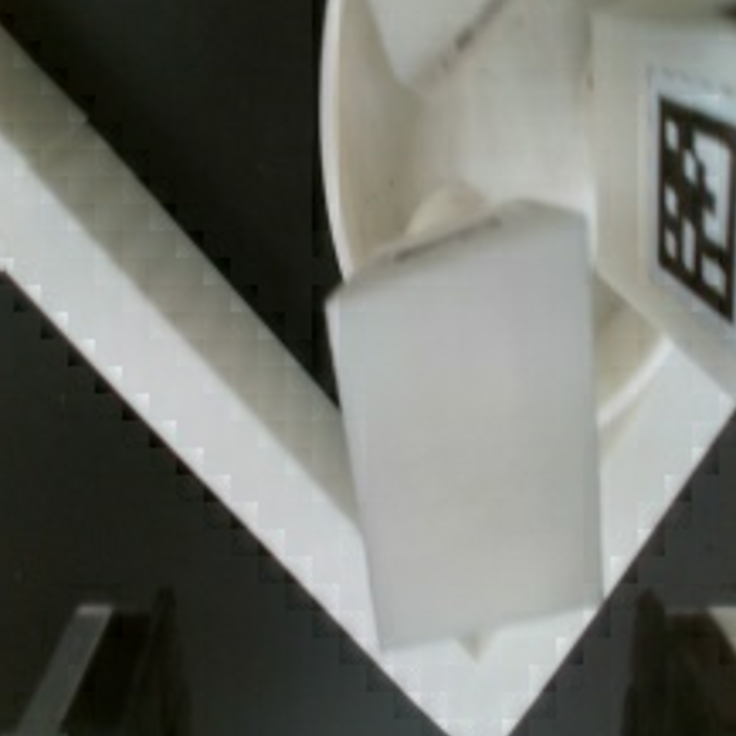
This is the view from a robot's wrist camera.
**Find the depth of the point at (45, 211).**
Approximately 140 millimetres.

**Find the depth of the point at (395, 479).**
Approximately 79 millimetres.

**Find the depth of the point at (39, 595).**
Approximately 215 millimetres.

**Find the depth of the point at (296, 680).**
Approximately 217 millimetres.

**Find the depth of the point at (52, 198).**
Approximately 139 millimetres.

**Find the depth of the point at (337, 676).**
Approximately 215 millimetres.

